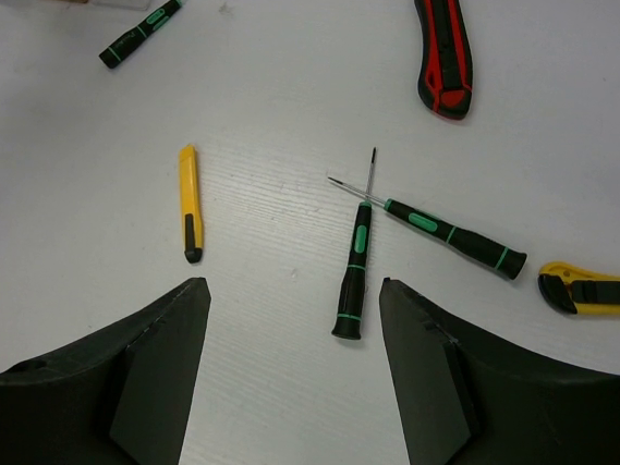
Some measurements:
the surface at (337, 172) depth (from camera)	33.2 cm
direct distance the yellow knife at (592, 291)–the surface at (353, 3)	29.8 cm
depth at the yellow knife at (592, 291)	26.4 cm
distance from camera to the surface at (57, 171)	38.2 cm
